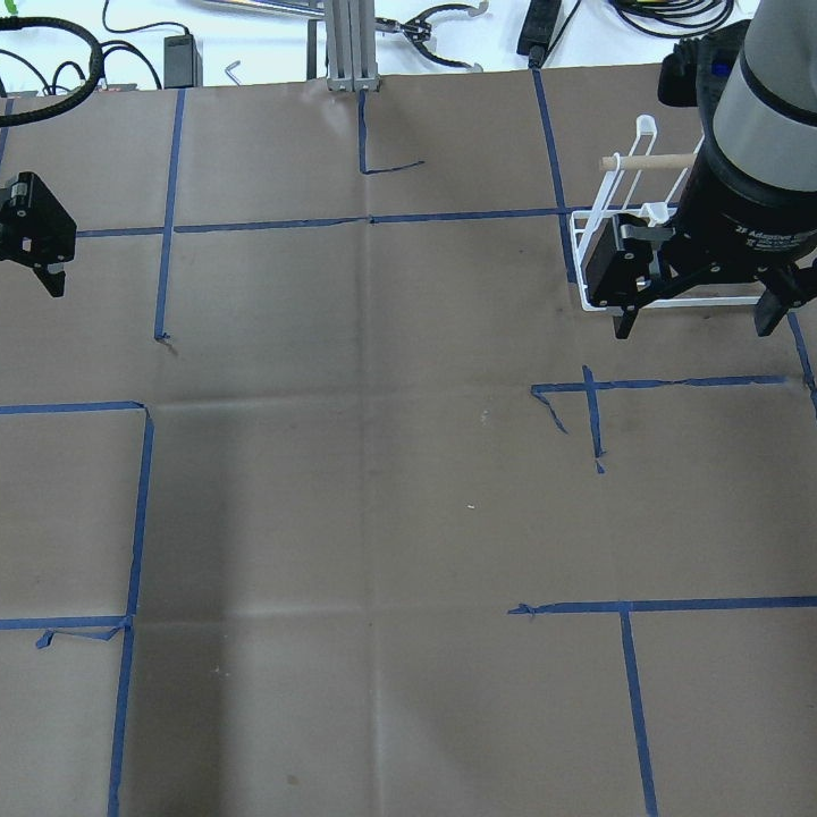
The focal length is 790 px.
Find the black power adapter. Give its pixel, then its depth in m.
(182, 60), 1.212 m
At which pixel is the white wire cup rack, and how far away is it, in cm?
(640, 186), 97.5 cm
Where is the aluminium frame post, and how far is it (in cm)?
(351, 61), 102.7 cm
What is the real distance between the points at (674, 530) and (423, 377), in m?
0.305
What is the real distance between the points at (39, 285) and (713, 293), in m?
0.802
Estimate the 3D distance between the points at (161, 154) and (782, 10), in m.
0.862
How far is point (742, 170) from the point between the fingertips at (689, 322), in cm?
18.0
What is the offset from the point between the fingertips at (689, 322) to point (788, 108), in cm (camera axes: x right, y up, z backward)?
-4.6, 6.8, 20.4
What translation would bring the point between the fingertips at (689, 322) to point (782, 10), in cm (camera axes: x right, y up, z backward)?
-6.1, 9.7, 22.7
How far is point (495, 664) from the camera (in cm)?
76.2
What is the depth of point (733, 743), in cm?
72.1
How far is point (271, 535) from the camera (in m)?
0.827
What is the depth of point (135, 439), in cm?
87.3
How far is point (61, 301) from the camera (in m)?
0.960
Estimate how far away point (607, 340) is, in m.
0.897
